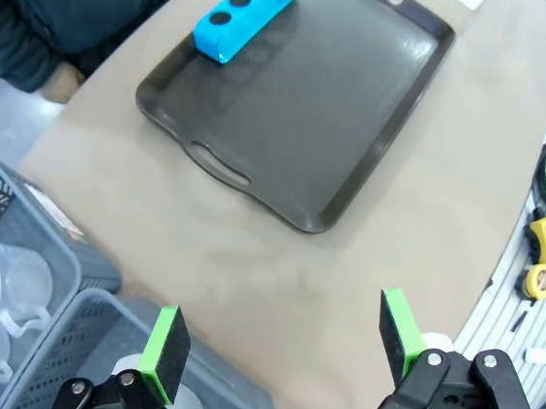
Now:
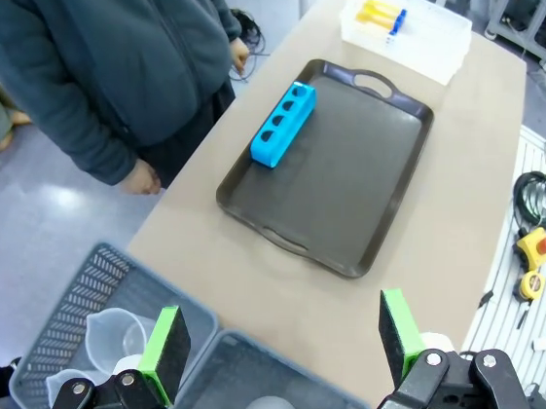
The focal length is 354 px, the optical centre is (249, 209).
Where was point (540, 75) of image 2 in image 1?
out of view
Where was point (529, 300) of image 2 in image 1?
[533, 299]
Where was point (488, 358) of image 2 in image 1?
on the gripper
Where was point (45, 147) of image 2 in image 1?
hidden
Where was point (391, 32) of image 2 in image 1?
out of view
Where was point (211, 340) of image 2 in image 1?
[71, 300]
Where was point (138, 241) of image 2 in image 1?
[37, 152]
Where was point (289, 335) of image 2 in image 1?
[207, 299]
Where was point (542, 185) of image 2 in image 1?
out of view
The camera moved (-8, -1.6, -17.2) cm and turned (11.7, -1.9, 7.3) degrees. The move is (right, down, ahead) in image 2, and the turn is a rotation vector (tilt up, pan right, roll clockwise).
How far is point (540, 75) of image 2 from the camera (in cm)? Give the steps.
Match in image 1: out of view, so can't triangulate
Depth by eye ≈ 168.7 cm
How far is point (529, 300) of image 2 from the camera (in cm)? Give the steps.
Match in image 1: (533, 299)
Lens distortion: too large to triangulate
Depth by eye ≈ 59.1 cm
